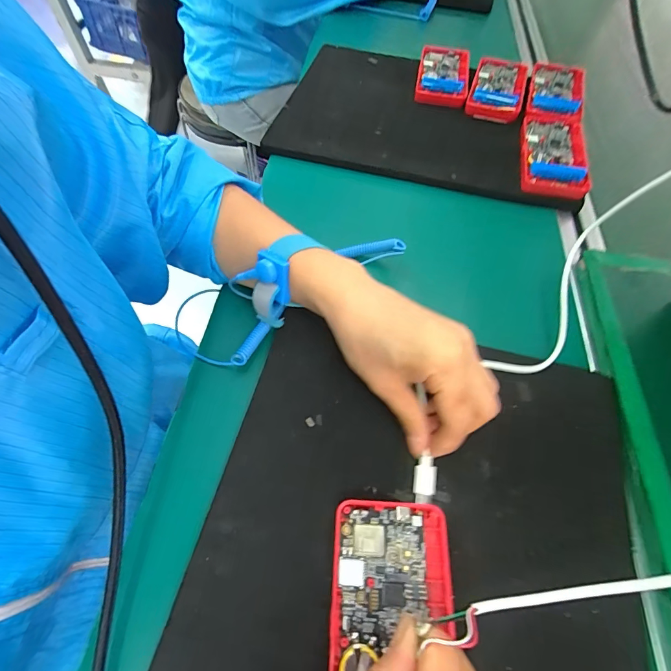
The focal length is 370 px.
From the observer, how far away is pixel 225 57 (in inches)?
28.23

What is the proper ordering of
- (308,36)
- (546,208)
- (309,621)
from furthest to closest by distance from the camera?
(308,36)
(546,208)
(309,621)

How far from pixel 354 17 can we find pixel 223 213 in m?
0.552

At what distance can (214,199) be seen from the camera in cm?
27.9

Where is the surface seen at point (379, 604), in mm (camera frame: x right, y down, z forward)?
(23, 142, 196)

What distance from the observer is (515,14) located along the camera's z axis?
583 millimetres

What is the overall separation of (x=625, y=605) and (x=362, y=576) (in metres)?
0.149

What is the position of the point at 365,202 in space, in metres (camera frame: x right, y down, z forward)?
(0.034, -0.151, 0.422)

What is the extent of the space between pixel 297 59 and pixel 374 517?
873mm

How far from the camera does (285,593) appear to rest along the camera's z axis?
201 mm

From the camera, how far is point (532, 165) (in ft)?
1.249

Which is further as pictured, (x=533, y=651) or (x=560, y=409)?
(x=560, y=409)

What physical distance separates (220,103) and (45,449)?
2.654 feet

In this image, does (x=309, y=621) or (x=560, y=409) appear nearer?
(x=309, y=621)

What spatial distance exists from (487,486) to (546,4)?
1.262 m

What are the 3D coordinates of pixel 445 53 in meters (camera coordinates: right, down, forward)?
(0.148, -0.379, 0.500)

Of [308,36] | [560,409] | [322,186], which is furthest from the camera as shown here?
[308,36]

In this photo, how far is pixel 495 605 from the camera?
16.4 cm

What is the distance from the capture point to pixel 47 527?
174mm

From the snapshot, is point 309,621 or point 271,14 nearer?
point 309,621

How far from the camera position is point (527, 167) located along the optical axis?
38.2cm

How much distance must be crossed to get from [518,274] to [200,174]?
0.332 m

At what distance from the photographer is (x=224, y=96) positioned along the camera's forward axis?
75.8 cm
